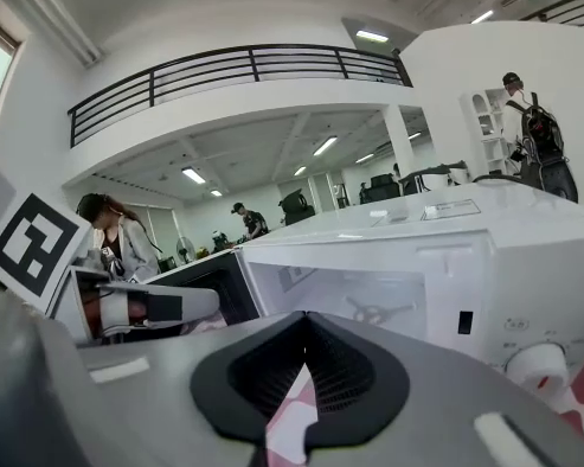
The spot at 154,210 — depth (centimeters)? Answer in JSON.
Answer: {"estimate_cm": 379.1}
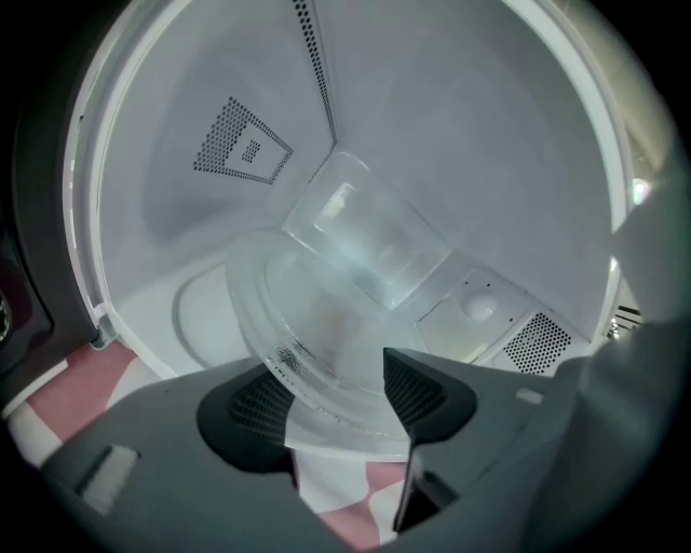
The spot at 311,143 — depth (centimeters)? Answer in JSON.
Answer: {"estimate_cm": 17.0}
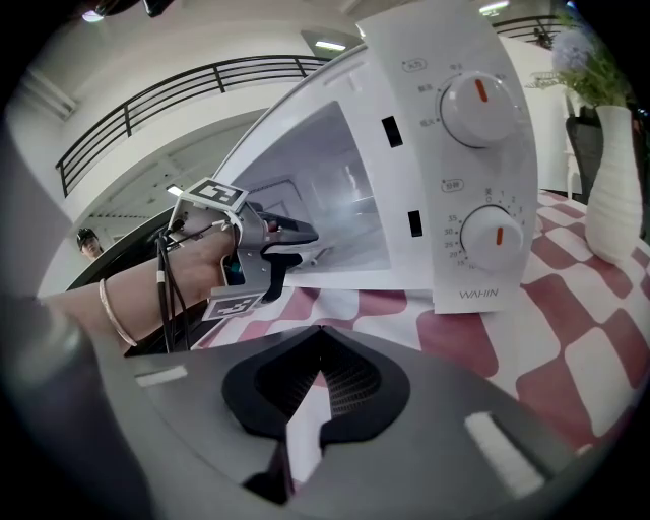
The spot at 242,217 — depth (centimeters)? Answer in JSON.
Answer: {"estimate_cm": 14.4}
